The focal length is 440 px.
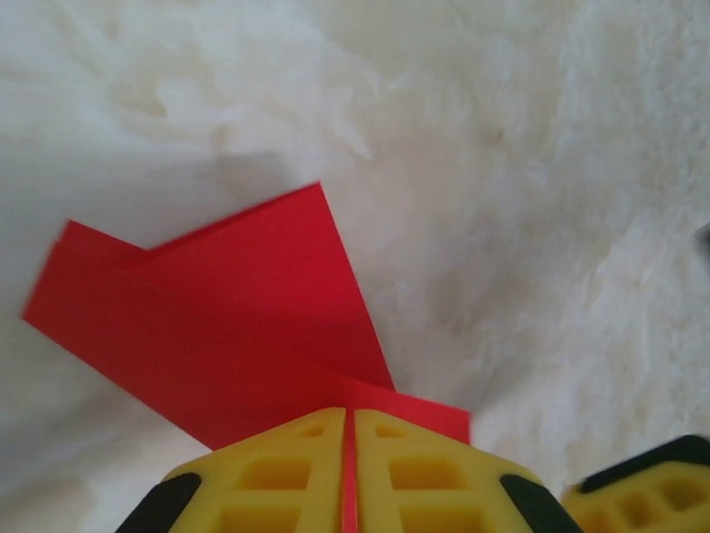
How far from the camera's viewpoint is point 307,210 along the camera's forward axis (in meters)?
0.139

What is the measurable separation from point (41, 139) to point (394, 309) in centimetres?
11.6

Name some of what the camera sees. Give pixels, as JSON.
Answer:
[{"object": "paper plane", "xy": [222, 322]}]

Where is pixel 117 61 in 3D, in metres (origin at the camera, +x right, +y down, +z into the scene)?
(-0.058, -0.052, 0.108)

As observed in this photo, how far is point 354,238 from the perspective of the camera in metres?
0.151

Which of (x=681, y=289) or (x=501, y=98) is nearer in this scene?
(x=501, y=98)

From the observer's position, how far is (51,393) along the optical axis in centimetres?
9.9

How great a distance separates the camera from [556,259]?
229 mm

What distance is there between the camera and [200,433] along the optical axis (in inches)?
4.15

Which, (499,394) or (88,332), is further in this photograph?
(499,394)

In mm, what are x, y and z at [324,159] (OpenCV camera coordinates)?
(-8, -37, 145)

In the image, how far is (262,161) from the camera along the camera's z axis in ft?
0.431

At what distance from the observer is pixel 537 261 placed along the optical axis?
0.716 feet

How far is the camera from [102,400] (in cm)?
10.5

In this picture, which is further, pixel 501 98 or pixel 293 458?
pixel 501 98

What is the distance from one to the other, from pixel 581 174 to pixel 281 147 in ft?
0.635

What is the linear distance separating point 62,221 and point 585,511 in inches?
5.63

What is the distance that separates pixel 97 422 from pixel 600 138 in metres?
0.294
